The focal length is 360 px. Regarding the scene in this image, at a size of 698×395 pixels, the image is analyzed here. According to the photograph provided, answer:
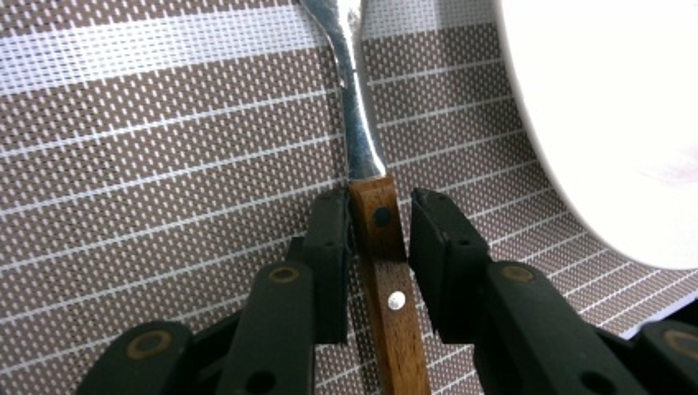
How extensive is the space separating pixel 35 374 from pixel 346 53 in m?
0.115

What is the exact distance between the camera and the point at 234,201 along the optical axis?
9.7cm

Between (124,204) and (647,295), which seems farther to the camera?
(647,295)

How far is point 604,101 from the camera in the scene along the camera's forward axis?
127mm

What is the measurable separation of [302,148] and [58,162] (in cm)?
5.7

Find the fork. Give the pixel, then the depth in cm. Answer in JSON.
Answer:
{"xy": [358, 124], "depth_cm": 10.1}

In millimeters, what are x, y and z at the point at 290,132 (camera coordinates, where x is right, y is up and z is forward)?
(-16, 18, 98)

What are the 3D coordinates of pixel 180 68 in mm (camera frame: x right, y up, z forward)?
(-40, 31, 86)

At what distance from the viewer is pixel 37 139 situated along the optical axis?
7.9 cm

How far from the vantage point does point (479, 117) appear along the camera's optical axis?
120 millimetres

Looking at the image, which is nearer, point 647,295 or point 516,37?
point 516,37

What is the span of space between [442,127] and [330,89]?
0.130ft

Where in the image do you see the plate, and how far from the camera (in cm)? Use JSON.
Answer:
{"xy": [608, 106], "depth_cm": 12.7}

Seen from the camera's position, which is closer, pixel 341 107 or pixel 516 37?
pixel 516 37

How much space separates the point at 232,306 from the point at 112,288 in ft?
0.101

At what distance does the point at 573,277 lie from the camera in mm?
155

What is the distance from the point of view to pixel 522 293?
6.3cm

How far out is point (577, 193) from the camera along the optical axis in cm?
9.3

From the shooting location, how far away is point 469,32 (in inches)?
4.43
